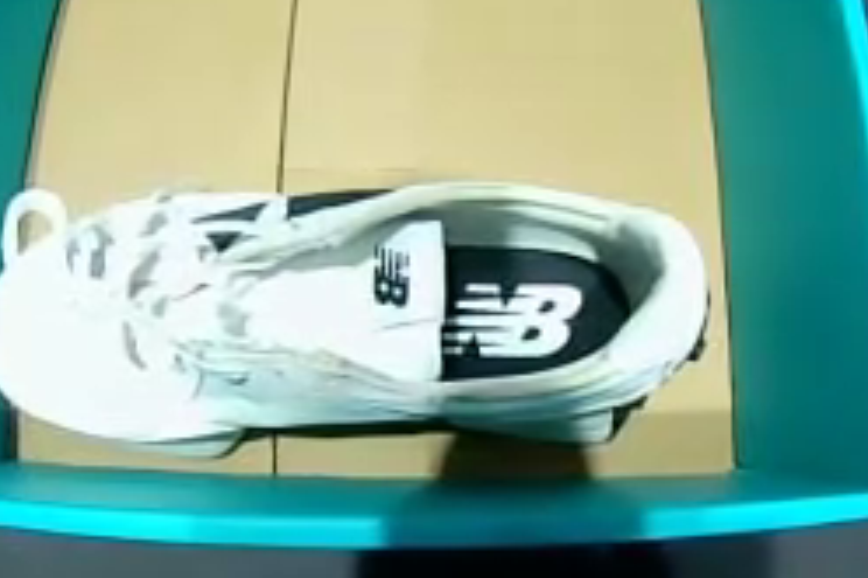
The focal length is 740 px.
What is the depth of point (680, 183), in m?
0.347
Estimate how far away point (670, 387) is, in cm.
33.9
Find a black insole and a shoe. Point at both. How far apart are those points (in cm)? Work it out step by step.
Black insole: at (526, 310), depth ≈ 28.8 cm
Shoe: at (162, 320), depth ≈ 23.0 cm
Difference across the image ≈ 12.3 cm
Depth difference = 28.8 − 23.0 = 5.8 cm
Distance = √(difference across the image² + depth difference²) = √(12.3² + 5.8²) = 13.6 cm
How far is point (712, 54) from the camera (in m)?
0.348
